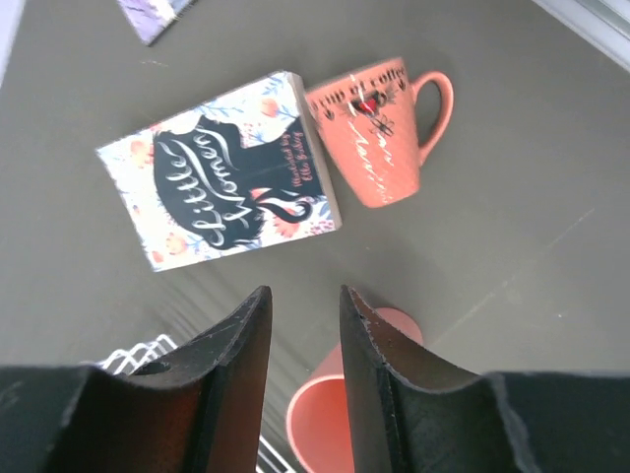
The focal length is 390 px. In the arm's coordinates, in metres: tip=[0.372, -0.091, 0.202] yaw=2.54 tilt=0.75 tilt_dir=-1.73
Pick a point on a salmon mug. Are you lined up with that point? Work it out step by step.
Salmon mug: at (364, 110)
Where the gripper would land if it went straight down: (389, 221)
Offset right in the picture ≈ -0.007 m
Offset up in the picture ≈ 0.080 m
Picture right, in the arm's axes = (cos(yaw), sin(yaw)) = (cos(2.54), sin(2.54)) = (-0.824, 0.566)
Picture up, in the arm's axes = (-sin(yaw), cos(yaw)) = (-0.566, -0.824)
Move = offset right × picture right + offset up × picture up = -0.007 × (-0.824, 0.566) + 0.080 × (-0.566, -0.824) = (-0.040, -0.070) m
New position = tip + move = (0.372, -0.091) + (-0.040, -0.070) = (0.332, -0.161) m
Length of the move = √((-0.040)² + (-0.070)²) = 0.081 m
Lined up (within 0.02 m)? 0.081 ≥ 0.02, so no
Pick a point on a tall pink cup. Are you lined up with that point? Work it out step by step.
Tall pink cup: at (318, 424)
Where the gripper would land if it went straight down: (389, 221)
Offset right in the picture ≈ -0.024 m
Offset up in the picture ≈ -0.126 m
Picture right, in the arm's axes = (cos(yaw), sin(yaw)) = (cos(2.54), sin(2.54)) = (-0.824, 0.566)
Picture up, in the arm's axes = (-sin(yaw), cos(yaw)) = (-0.566, -0.824)
Move = offset right × picture right + offset up × picture up = -0.024 × (-0.824, 0.566) + (-0.126) × (-0.566, -0.824) = (0.091, 0.090) m
New position = tip + move = (0.372, -0.091) + (0.091, 0.090) = (0.463, -0.001) m
Length of the move = √(0.091² + 0.090²) = 0.128 m
Lined up (within 0.02 m)? 0.128 ≥ 0.02, so no
